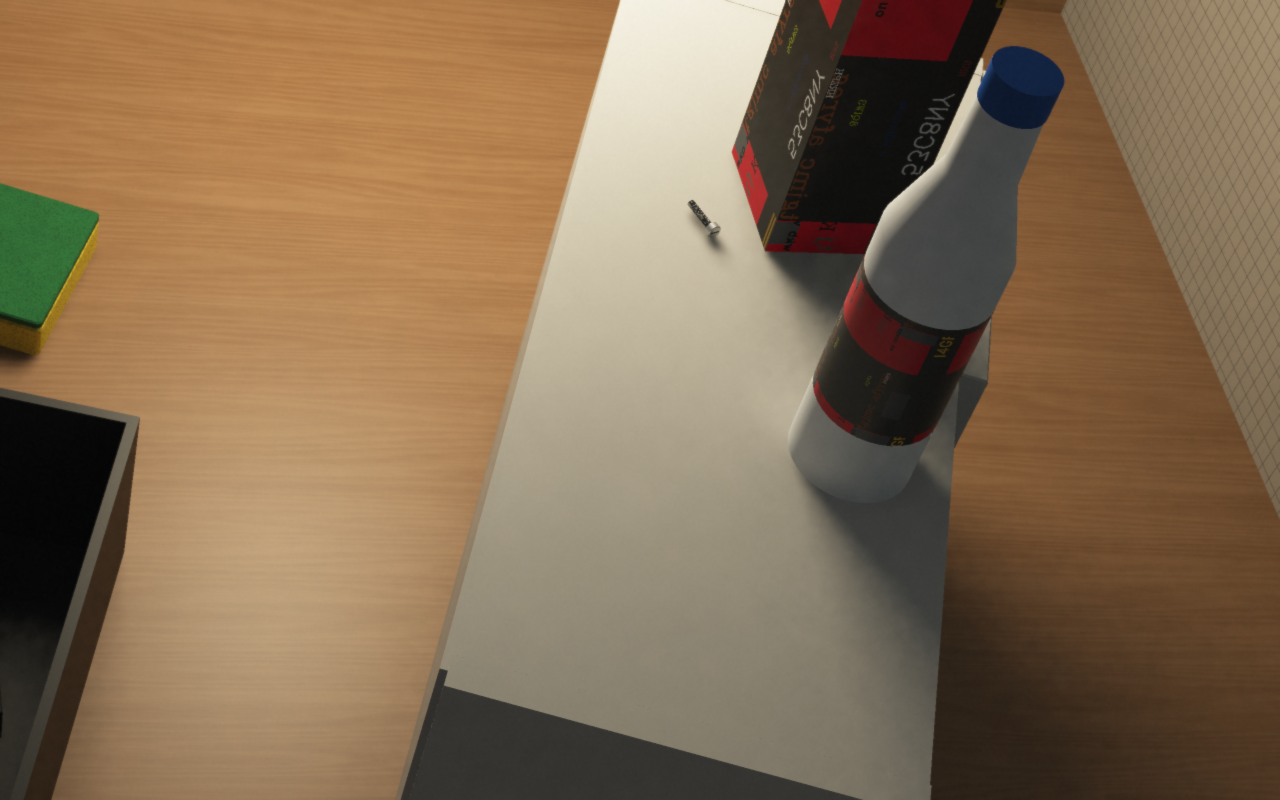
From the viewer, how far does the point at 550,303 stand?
1.061 metres

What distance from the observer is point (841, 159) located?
1.083 metres

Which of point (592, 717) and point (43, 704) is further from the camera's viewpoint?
point (43, 704)

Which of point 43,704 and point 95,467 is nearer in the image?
point 43,704

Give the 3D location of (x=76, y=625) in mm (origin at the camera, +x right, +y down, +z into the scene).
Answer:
(-283, 113, 1126)

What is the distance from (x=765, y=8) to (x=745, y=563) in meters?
0.405

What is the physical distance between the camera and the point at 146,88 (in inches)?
62.43

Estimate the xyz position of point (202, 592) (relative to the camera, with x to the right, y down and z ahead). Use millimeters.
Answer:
(-255, 112, 1306)

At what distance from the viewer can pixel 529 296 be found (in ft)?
5.041

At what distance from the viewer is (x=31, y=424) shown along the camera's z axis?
48.35 inches

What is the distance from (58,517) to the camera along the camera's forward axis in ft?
4.212

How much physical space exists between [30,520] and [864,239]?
1.678 feet

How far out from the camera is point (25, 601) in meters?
1.269

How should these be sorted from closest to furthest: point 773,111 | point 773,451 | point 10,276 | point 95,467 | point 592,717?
point 592,717 → point 773,451 → point 773,111 → point 95,467 → point 10,276

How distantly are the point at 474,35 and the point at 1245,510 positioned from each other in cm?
67.1

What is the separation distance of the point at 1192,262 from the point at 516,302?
20.87 inches

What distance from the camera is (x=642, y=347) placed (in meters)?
1.056
